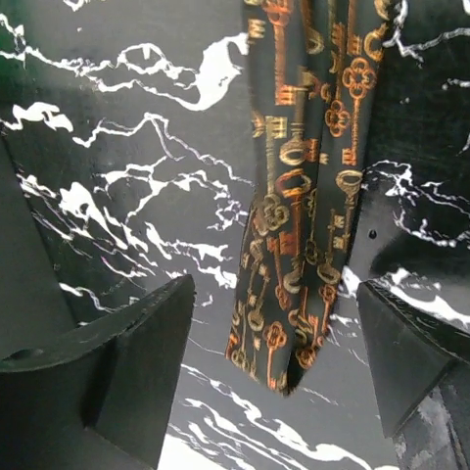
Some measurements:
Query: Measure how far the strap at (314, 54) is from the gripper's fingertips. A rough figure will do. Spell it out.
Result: Eight centimetres
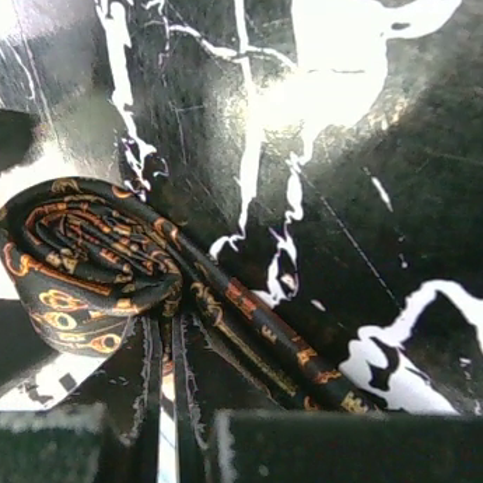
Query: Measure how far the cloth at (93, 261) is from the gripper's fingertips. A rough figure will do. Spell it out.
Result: Three centimetres
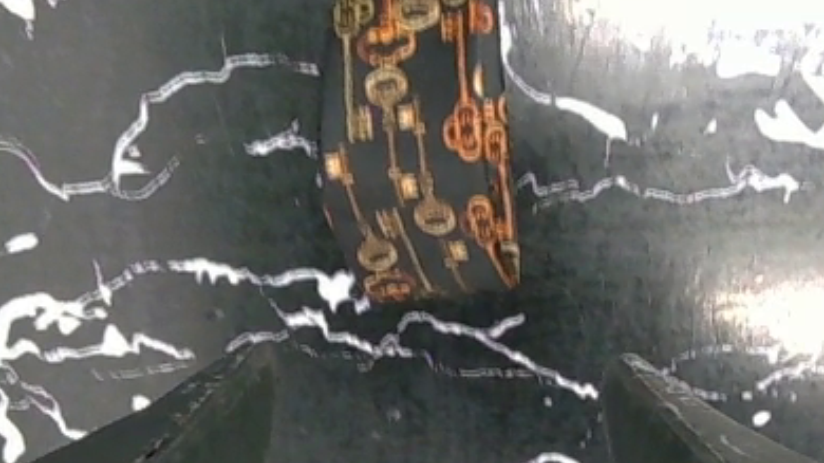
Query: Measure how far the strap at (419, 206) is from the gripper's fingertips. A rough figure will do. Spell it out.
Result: Four centimetres
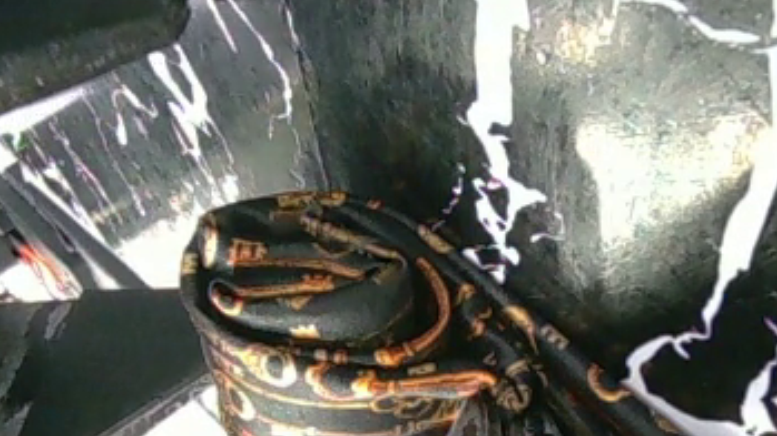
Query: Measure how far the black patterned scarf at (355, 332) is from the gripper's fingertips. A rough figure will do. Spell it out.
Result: Three centimetres
